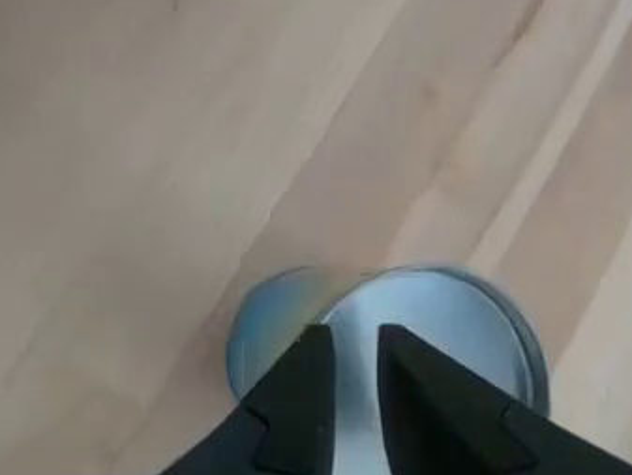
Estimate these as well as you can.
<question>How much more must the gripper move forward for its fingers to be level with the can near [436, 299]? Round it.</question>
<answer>3cm.</answer>
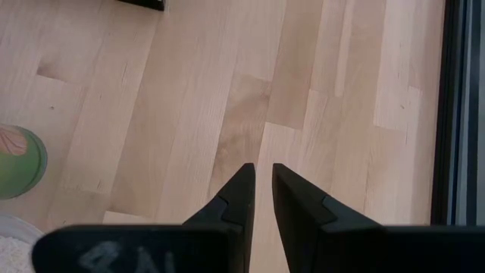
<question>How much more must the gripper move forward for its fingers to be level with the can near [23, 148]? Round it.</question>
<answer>9cm.</answer>
